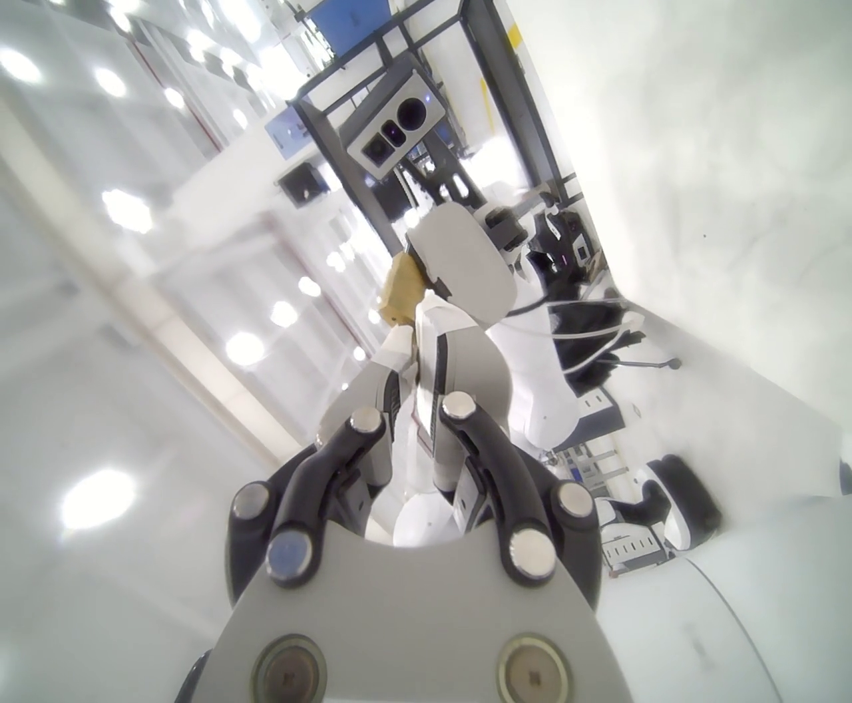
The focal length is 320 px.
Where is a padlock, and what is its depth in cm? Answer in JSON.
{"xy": [401, 291], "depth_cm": 13.4}
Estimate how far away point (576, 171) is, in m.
0.50
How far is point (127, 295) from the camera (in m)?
3.11
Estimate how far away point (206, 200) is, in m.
3.74
